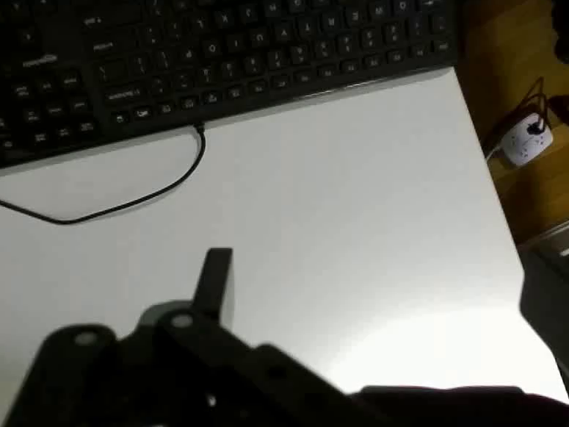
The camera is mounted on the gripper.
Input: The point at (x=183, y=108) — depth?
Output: Approximately 43.3 centimetres.
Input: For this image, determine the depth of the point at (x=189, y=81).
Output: The point at (x=189, y=81) sits about 42.6 centimetres away.
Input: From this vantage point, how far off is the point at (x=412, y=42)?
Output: 43.8 centimetres, roughly.
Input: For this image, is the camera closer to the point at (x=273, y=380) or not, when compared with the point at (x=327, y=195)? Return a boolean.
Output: True
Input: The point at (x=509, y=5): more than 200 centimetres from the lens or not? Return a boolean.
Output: False
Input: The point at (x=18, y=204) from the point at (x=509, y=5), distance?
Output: Somewhere around 109.7 centimetres.
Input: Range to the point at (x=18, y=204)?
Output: Depth: 47.5 centimetres.
